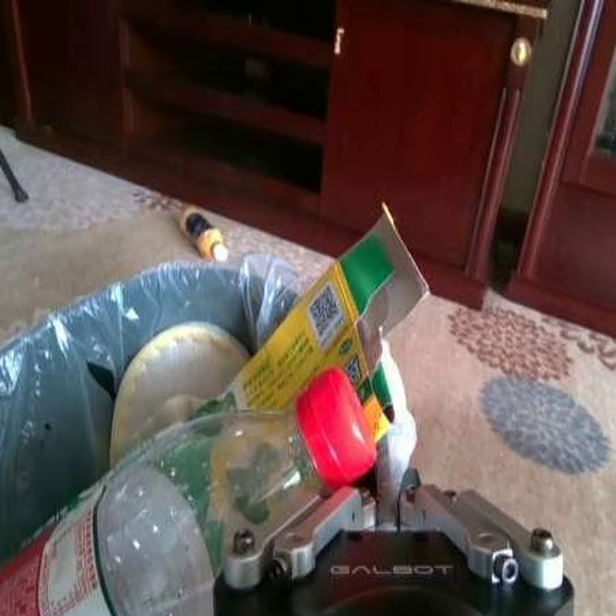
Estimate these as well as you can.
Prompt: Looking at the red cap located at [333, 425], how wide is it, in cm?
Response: 2.3

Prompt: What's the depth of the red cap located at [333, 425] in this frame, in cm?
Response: 15.7

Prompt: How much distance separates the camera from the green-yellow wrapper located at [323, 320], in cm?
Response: 21.9

